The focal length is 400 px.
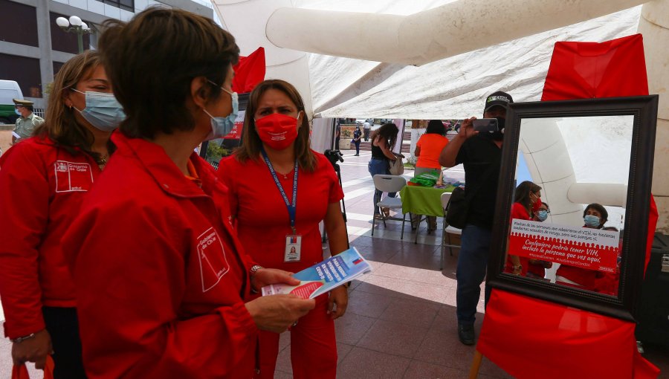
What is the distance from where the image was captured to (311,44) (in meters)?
3.52

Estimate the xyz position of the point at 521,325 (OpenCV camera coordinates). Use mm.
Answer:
(919, 670, 1990)

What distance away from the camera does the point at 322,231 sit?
5.81 m

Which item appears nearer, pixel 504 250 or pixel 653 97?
pixel 653 97

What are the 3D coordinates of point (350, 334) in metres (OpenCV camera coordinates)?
(0.13, 1.16, 3.23)

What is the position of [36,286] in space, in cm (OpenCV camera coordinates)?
(-109, 36, 148)

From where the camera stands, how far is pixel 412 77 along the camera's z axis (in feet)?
13.0

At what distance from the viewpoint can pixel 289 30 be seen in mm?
3611

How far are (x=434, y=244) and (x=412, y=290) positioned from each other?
1.89 m

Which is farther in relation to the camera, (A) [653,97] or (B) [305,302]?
(A) [653,97]

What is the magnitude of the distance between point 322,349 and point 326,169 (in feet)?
2.74

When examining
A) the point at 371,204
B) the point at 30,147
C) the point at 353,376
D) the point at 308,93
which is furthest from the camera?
the point at 371,204

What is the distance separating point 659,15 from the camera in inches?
101

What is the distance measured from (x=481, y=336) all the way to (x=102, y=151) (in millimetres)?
2091

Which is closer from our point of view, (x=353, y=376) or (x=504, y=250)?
(x=504, y=250)

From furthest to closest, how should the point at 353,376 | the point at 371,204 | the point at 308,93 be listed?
the point at 371,204, the point at 308,93, the point at 353,376

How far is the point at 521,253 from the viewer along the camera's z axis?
6.68ft

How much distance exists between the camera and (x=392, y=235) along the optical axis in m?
6.43

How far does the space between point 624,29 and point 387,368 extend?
3157 mm

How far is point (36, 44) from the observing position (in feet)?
77.0

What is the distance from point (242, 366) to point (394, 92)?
11.2ft

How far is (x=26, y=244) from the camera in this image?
1.46 metres

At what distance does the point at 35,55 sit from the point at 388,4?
27.1 meters
